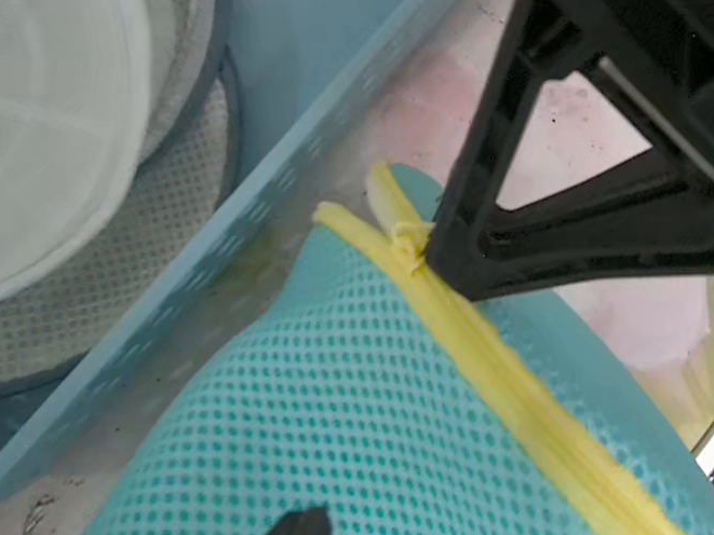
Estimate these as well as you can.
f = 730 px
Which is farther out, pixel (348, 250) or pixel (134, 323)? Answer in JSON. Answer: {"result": "pixel (134, 323)"}
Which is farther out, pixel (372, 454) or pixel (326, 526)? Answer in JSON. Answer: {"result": "pixel (372, 454)"}
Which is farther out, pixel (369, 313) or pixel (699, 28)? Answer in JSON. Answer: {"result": "pixel (369, 313)"}
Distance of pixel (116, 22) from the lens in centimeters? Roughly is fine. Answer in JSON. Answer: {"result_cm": 27}
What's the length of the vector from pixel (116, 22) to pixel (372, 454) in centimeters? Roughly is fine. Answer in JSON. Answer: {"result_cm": 17}
